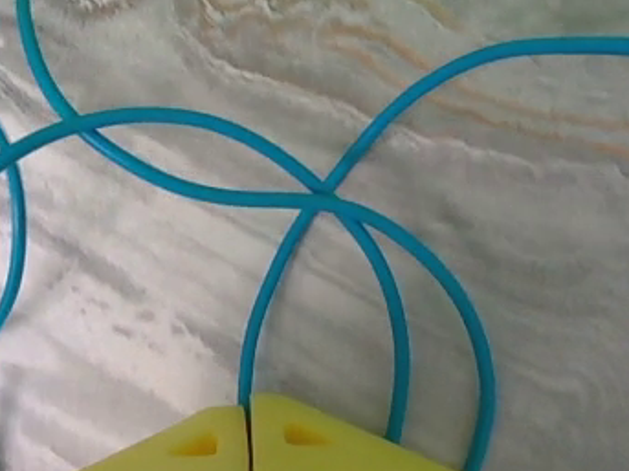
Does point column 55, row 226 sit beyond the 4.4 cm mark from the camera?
yes

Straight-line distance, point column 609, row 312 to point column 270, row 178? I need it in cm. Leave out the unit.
4.6

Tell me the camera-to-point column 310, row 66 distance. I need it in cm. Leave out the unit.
10.1

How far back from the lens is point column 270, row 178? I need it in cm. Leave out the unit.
10.0

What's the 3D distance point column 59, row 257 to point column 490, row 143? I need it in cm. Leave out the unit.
6.4

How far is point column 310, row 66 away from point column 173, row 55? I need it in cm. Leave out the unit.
2.1

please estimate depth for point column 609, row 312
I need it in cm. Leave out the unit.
9.2

